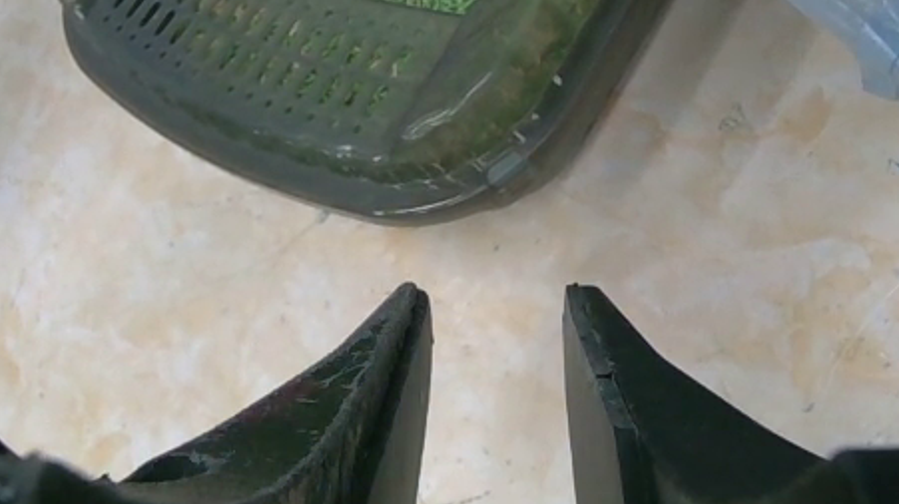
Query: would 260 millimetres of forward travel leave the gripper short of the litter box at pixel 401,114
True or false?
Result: false
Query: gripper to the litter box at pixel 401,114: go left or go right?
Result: Left, as far as I can tell.
